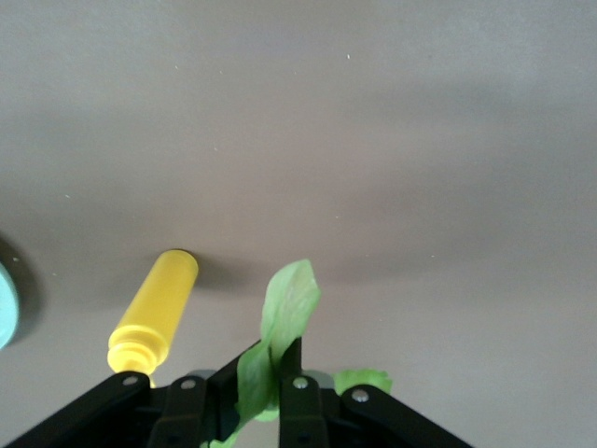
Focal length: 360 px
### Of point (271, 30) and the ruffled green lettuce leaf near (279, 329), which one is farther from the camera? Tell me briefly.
Point (271, 30) is further.

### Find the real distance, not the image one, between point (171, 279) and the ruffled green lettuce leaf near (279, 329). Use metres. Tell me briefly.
Looks like 0.257m.

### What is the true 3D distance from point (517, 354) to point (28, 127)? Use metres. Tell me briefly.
Close to 0.654m.

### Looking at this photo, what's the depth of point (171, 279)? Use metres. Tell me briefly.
I'd say 0.356m.

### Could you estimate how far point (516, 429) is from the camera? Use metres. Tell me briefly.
0.580m or so.

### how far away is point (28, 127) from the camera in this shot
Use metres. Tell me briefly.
Point (28, 127) sits about 0.344m away.

